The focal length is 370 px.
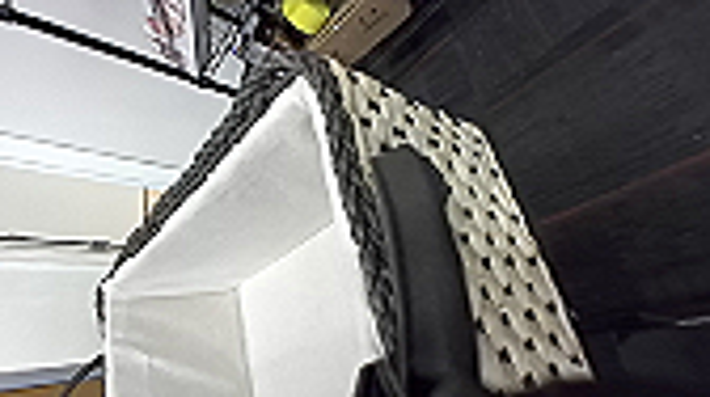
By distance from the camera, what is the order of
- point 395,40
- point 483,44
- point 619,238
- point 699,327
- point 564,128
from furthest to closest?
point 395,40 > point 483,44 > point 564,128 > point 619,238 > point 699,327

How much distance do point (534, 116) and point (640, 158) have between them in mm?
254

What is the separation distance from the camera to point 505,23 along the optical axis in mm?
1047

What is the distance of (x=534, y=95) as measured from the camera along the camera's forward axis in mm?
937

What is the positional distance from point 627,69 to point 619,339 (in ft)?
1.850

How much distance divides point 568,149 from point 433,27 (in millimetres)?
666

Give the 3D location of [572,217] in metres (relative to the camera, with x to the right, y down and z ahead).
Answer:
(0.501, 0.035, 0.808)

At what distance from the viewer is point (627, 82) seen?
30.98 inches

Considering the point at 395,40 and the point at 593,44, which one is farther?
the point at 395,40

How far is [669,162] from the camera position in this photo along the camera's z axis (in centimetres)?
70.3

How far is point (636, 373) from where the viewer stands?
67.2cm

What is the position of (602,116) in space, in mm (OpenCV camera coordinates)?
(567, -189, 808)

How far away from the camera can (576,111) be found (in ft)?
2.791

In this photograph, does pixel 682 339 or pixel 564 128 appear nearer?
pixel 682 339

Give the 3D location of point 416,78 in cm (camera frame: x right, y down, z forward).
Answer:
(24.6, -42.6, 126.8)

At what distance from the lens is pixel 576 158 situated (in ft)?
2.719

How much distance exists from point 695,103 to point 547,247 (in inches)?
15.04

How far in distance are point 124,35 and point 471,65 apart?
1426mm

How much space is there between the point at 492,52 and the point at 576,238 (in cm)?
57.9

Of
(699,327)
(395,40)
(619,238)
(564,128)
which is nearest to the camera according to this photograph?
(699,327)

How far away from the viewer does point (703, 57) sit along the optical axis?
0.698 metres

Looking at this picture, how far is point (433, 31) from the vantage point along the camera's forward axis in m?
1.255

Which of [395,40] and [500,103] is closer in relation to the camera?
[500,103]
